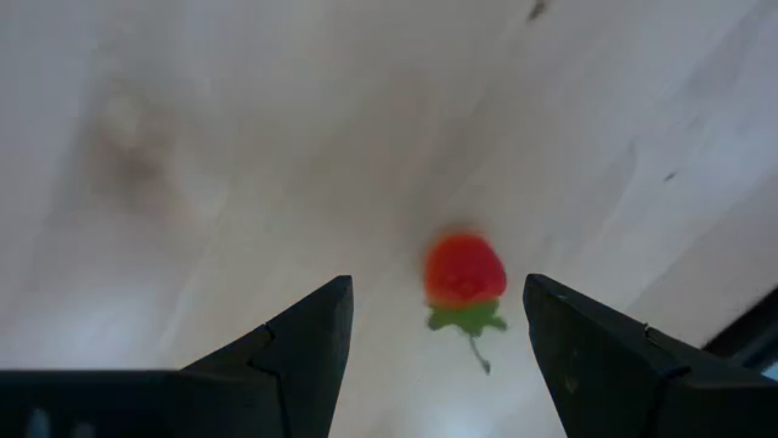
[request] How far forward along the approach axis does the red strawberry at pixel (463, 270) sit relative to the gripper's fingertips? I need it in inches. Digits only.
[reply] 0.9
[request] pointing line of jaws within 1 inch of the red strawberry at pixel (463, 270)
[reply] yes
